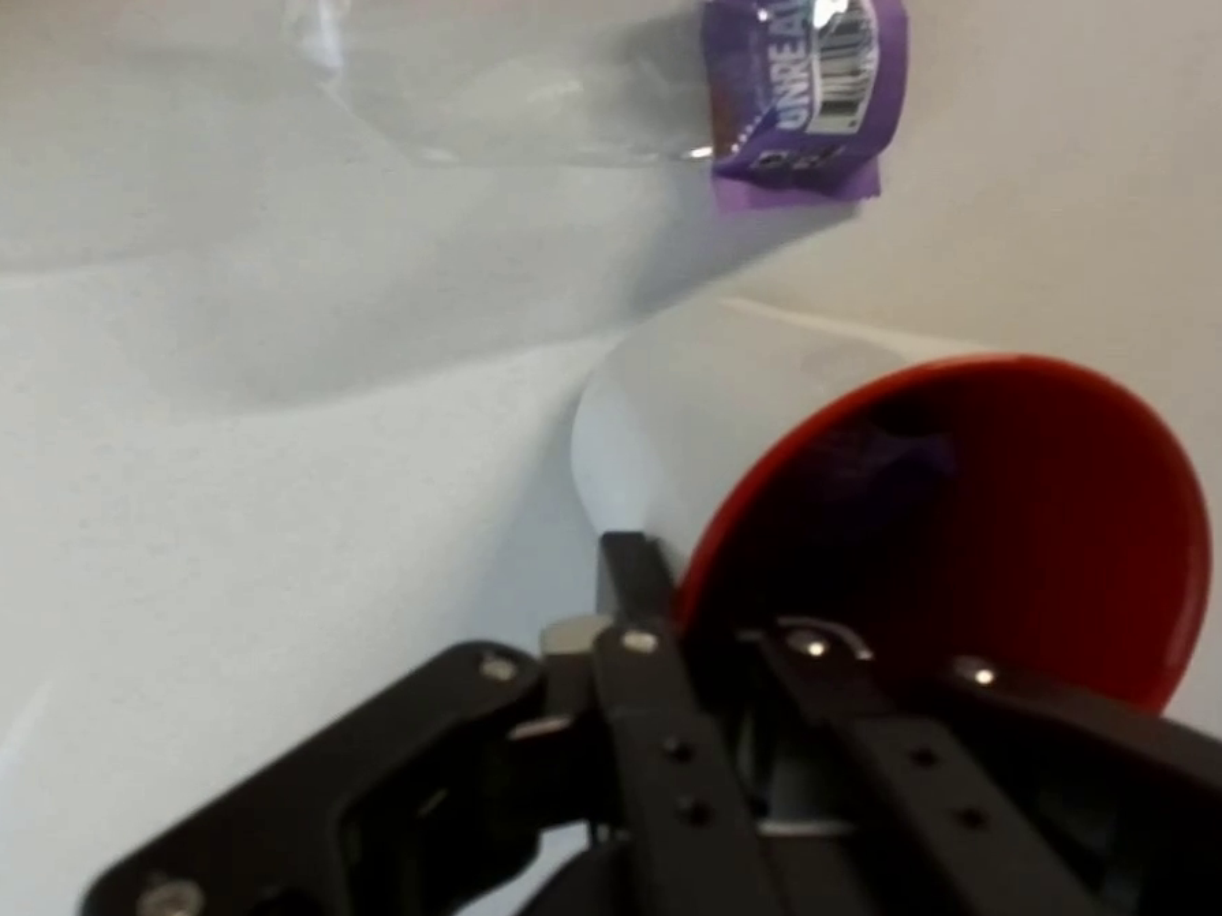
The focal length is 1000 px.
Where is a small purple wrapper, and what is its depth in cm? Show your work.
Location: (808, 56)
Edges: (712, 105), (901, 105)
Span in the image = 901 - 712 = 189 px
Physical span ≈ 4.1 cm
Distance from the camera = focal length · physical span / span in the image = 1000 · 4.1 / 189 = 21.7 cm
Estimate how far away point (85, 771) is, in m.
0.27
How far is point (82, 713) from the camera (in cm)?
26.6
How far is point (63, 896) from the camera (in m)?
0.28
